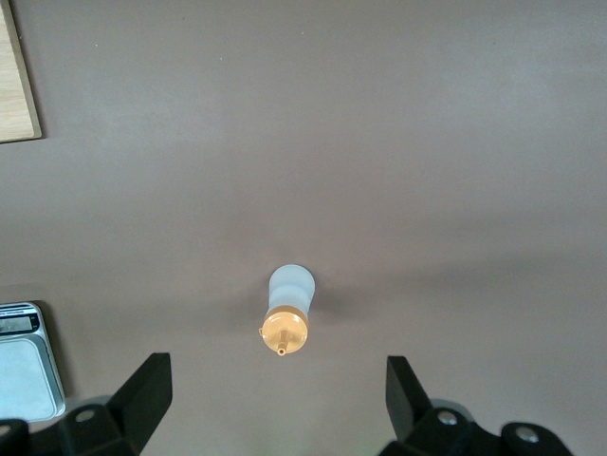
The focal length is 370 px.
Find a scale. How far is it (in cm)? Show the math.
Pixel: (32, 396)
Edge pixels: (32, 303), (32, 421)
Size in the image = 421 − 303 = 118 px
Physical size ≈ 19.7 cm
Distance = focal length × physical size / size in the image = 370 × 19.7 / 118 = 61.8 cm
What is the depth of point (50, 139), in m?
0.535
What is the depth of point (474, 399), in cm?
61.4
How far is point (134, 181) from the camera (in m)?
0.547
